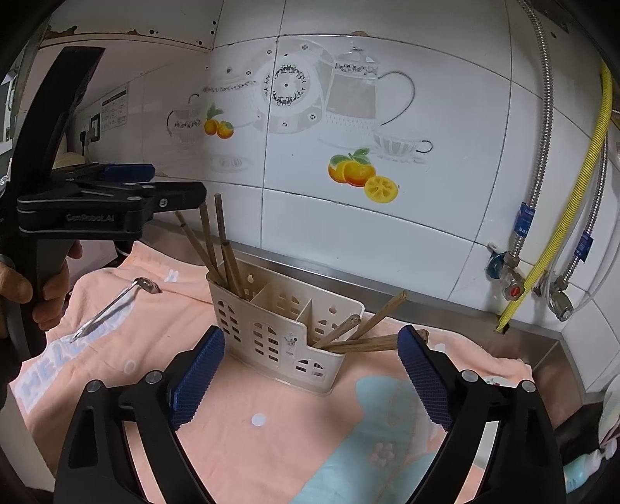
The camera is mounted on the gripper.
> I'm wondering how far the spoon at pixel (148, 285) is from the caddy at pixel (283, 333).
13.2 inches
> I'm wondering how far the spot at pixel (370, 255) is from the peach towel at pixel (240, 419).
11.8 inches
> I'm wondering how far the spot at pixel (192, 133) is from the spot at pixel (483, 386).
18.9 inches
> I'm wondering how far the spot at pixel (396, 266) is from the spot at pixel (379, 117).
8.5 inches
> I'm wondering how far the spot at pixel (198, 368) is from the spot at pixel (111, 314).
17.6 inches
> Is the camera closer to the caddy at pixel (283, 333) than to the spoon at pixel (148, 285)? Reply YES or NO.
YES
